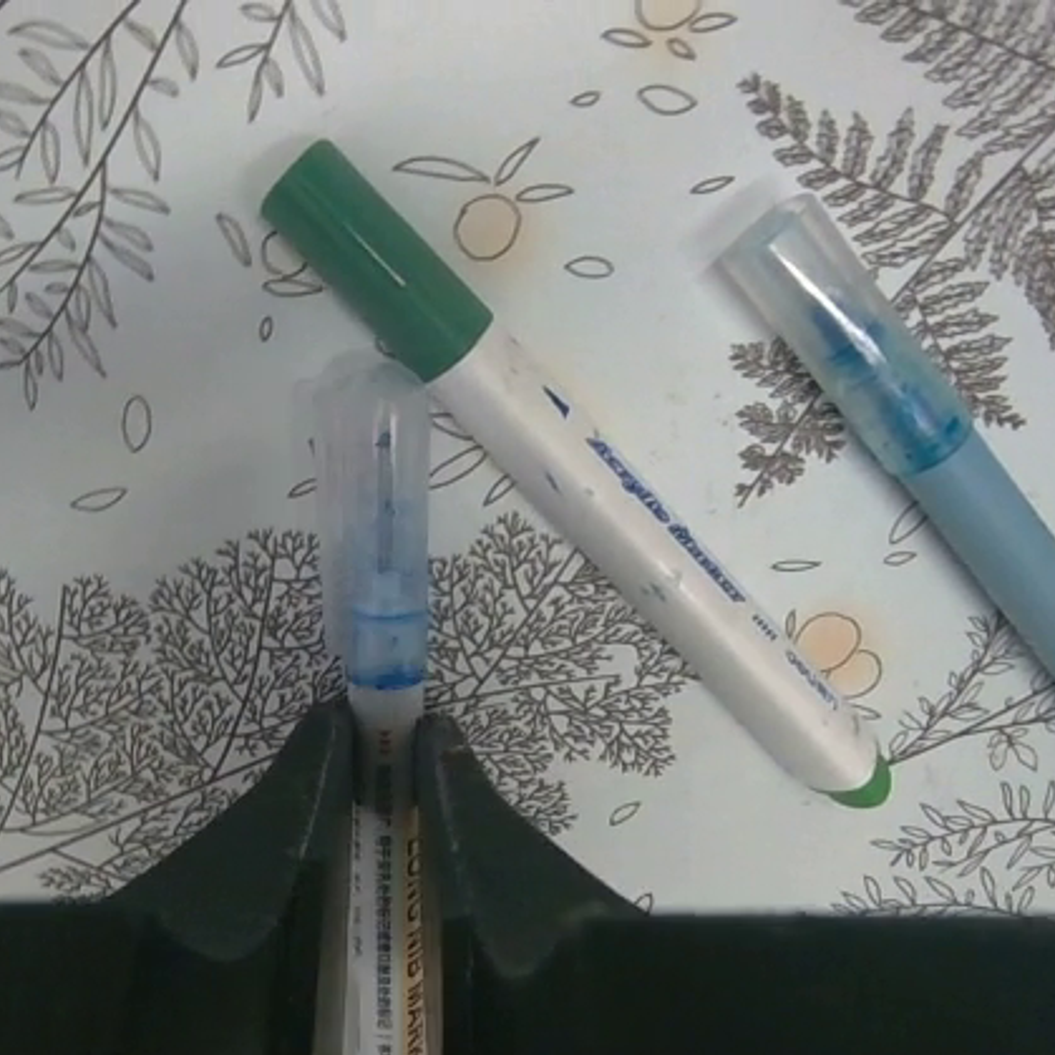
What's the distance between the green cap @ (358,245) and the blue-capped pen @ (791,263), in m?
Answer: 0.054
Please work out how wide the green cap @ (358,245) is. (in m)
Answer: 0.011
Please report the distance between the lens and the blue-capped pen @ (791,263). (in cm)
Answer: 12.3
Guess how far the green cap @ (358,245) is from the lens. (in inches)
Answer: 4.7
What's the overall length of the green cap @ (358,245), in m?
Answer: 0.031
